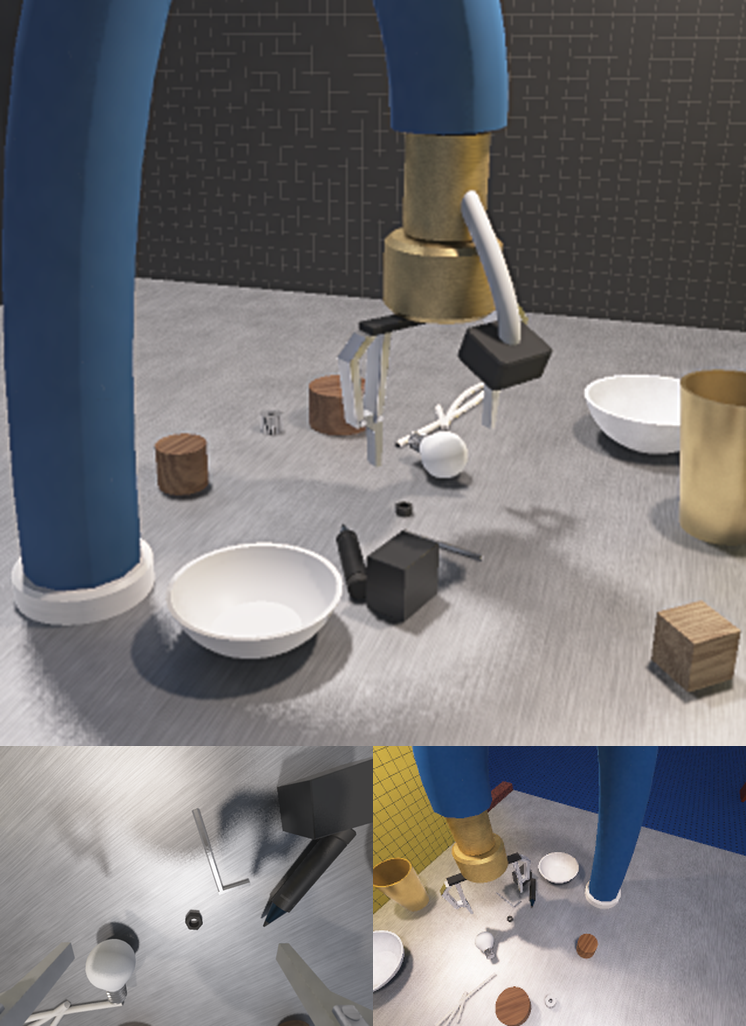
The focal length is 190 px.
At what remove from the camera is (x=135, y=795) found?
0.427 ft

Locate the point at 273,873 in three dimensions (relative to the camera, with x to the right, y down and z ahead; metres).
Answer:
(0.066, -0.010, 0.149)

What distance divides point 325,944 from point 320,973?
35mm

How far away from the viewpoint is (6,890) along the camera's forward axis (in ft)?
0.522

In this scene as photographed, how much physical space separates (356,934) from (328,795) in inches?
5.49

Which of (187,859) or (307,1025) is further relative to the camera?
(307,1025)

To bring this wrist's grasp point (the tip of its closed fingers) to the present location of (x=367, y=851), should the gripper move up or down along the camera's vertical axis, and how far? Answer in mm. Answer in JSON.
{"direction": "up", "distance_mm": 59}

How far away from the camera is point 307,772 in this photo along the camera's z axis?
12.3 cm

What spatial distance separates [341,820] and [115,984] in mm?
178

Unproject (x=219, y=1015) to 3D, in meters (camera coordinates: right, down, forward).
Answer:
(0.036, 0.141, 0.212)

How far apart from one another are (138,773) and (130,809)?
2.3 centimetres

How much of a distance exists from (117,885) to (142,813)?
59mm

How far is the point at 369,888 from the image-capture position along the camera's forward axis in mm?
153

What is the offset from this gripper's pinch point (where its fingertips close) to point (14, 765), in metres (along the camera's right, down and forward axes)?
(-0.104, -0.111, 0.024)

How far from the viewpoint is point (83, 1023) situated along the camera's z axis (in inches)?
8.75

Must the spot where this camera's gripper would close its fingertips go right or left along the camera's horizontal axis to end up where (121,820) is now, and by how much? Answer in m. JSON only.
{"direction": "left", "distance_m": 0.039}

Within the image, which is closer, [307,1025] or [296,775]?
[296,775]

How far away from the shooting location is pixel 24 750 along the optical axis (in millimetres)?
122

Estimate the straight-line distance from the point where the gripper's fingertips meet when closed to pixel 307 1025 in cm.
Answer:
21.2

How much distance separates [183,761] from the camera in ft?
0.401

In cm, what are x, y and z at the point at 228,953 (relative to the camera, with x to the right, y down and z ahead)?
(3.9, 6.2, 18.0)

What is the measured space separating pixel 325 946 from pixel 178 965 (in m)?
0.135

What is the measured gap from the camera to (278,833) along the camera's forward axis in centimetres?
13.8

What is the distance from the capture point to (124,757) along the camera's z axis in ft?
0.400
